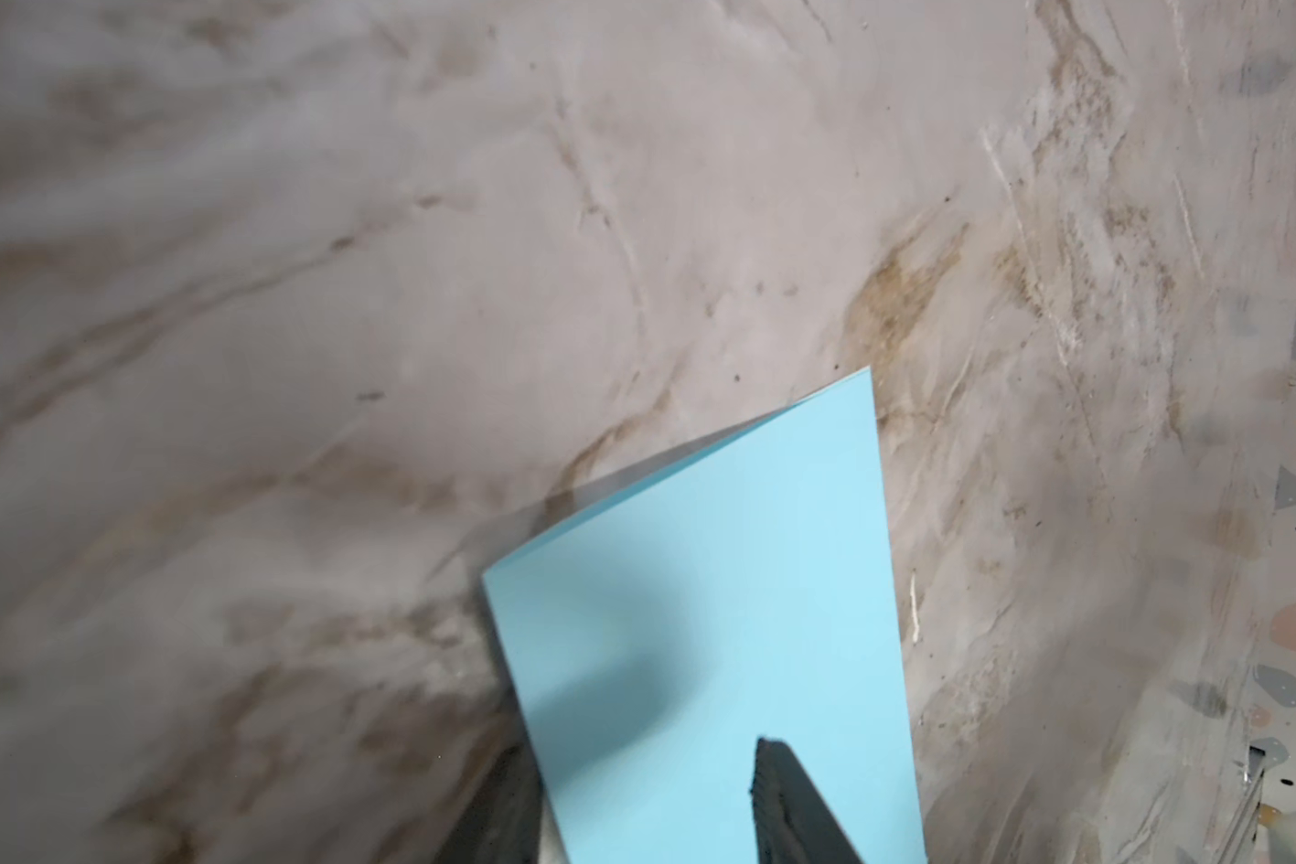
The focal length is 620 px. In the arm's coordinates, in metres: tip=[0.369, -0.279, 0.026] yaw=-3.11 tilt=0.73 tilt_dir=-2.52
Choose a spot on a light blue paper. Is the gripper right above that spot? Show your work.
Light blue paper: pixel (694, 616)
Where the gripper would land: (595, 750)
Error right in the image ≈ 0.022 m
Error up in the image ≈ 0.017 m
Image right, in the arm's axes = (cos(yaw), sin(yaw)) = (cos(-3.11), sin(-3.11)) = (-1.000, -0.032)
Image up, in the arm's axes = (-sin(yaw), cos(yaw)) = (0.032, -1.000)
Move = error right × image right + error up × image up = 0.022 × (-1.000, -0.032) + 0.017 × (0.032, -1.000) = (-0.021, -0.018) m
Goal = tip + move = (0.369, -0.279) + (-0.021, -0.018) = (0.348, -0.297) m
Length of the move = √((-0.021)² + (-0.018)²) = 0.028 m
Lined up (within 0.02 m)? 0.028 ≥ 0.02, so no
